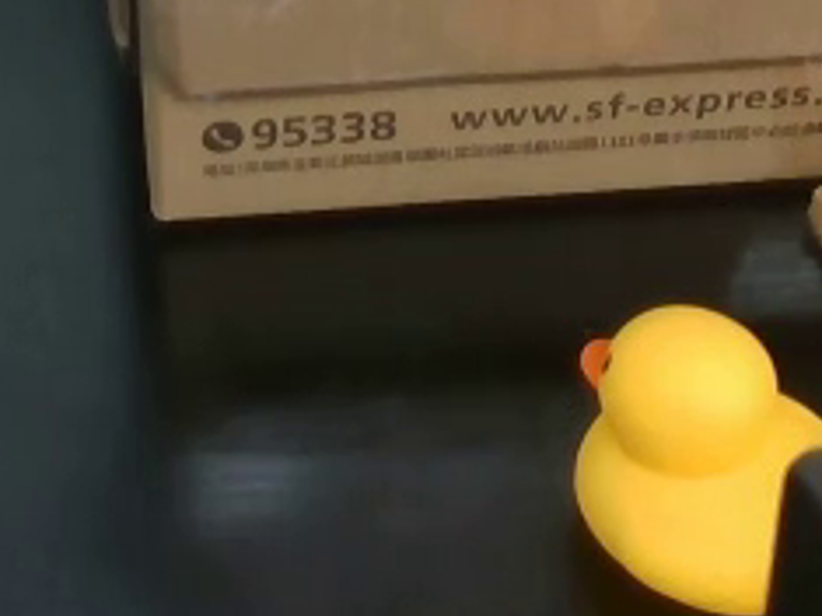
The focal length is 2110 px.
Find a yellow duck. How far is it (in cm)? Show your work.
Location: (694, 439)
Endpoints: (632, 571), (745, 330)
Size in pixels = √((745 - 632)² + (571 - 330)²) = 266 px
True size ≈ 4.1 cm
Depth = focal length × true size / size in pixels = 2110 × 4.1 / 266 = 32.5 cm
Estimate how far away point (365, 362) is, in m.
0.365
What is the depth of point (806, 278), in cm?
37.5
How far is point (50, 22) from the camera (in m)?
0.442
